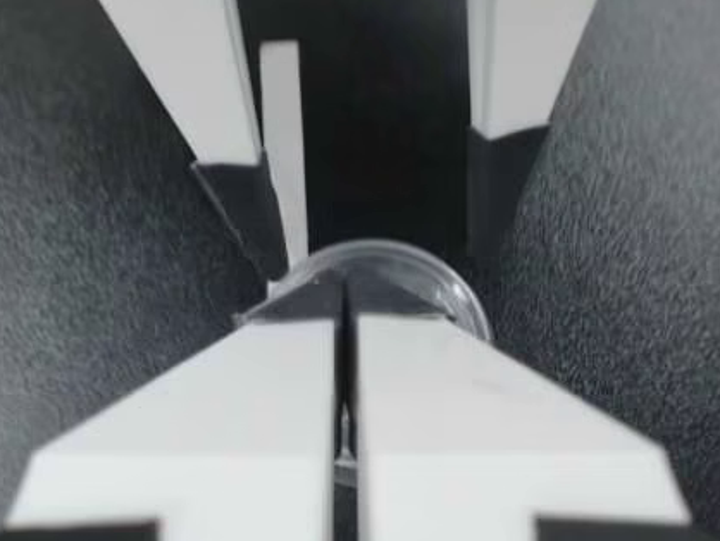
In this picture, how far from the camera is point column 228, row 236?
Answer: roughly 9 inches
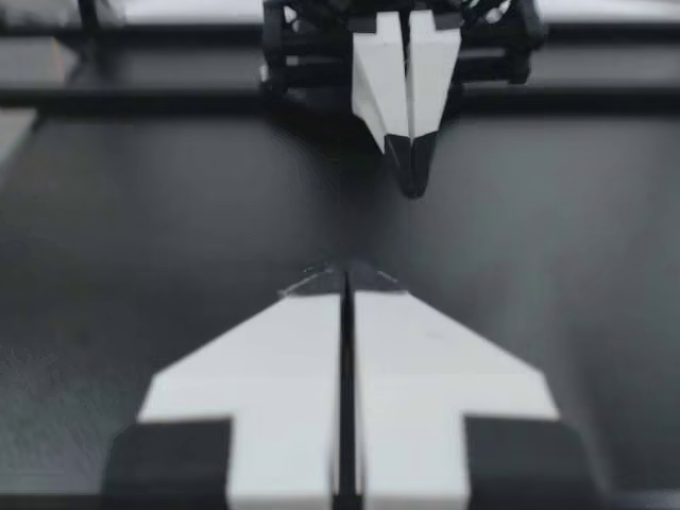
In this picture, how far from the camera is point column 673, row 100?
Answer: roughly 23 inches
